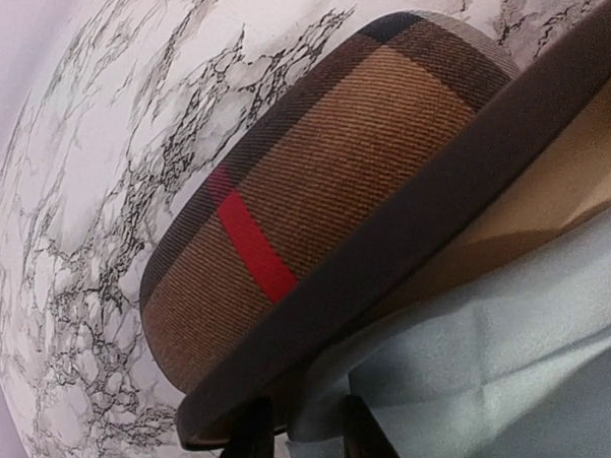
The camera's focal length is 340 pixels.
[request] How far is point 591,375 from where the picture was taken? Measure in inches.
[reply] 2.6 inches
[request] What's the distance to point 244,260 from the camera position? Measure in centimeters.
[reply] 9.1 centimeters
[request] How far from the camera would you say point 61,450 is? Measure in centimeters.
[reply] 21.6 centimeters
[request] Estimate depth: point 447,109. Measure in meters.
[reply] 0.074 meters
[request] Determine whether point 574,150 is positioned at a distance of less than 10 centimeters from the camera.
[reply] yes
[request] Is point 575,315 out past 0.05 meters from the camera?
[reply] yes
